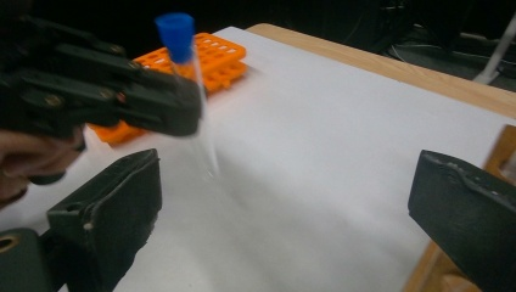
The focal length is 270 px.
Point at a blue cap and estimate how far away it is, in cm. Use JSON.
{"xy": [174, 23], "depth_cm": 12.0}
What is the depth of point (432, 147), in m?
0.29
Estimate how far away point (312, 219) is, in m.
0.24
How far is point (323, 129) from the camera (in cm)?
32.7
